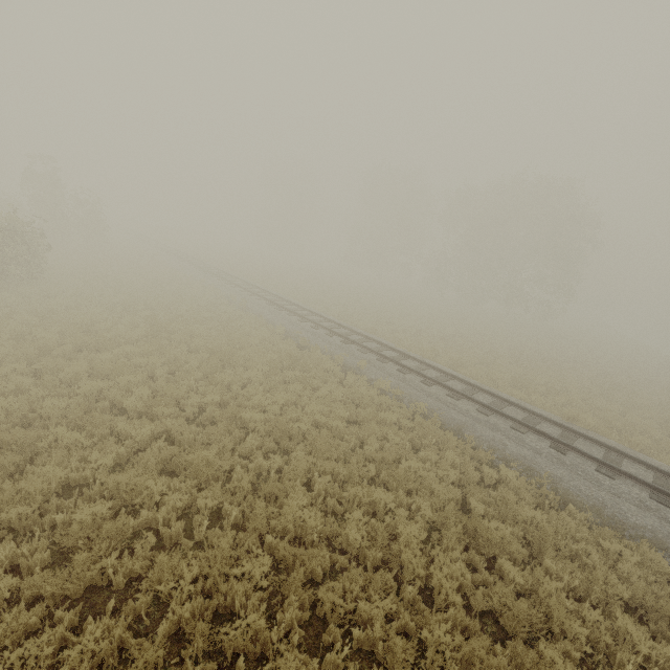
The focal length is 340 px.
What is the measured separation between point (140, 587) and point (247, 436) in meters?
4.12

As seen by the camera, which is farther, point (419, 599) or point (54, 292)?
point (54, 292)

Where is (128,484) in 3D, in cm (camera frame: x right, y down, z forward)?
(-408, 295, 662)

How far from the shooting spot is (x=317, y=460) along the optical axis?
27.7 feet

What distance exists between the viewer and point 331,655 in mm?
4543

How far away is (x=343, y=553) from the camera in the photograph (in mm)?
6355

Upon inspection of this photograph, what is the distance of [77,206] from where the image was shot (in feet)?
104

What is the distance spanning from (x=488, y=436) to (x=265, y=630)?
28.5 feet

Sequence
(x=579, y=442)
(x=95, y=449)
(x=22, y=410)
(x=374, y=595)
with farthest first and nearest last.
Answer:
1. (x=579, y=442)
2. (x=22, y=410)
3. (x=95, y=449)
4. (x=374, y=595)

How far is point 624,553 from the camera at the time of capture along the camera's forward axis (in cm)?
694

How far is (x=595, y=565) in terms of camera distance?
7.00m

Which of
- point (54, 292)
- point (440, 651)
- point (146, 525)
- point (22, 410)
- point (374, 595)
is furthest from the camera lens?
point (54, 292)

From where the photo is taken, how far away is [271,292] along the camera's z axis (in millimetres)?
25000

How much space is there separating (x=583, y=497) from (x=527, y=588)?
3.91 m

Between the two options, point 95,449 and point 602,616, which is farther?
point 95,449

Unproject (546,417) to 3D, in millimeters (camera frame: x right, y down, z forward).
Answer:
(7801, 3024, 12328)

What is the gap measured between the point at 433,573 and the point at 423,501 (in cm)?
198
